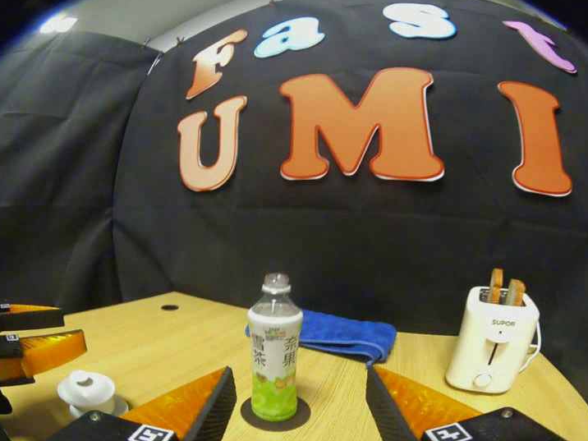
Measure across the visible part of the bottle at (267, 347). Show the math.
Actual size ≈ 4.9 cm
Edges: (251, 347), (298, 347)
Size in the image = 298 − 251 = 47 px
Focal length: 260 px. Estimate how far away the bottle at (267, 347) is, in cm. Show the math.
Depth = focal length × actual size / size in the image = 260 × 4.9 / 47 = 27.1 cm
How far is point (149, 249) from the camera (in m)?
0.88
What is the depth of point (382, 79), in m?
0.49
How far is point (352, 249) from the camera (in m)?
0.60
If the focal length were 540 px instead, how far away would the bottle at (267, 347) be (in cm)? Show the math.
Depth = focal length × actual size / size in the image = 540 × 4.9 / 47 = 56.3 cm
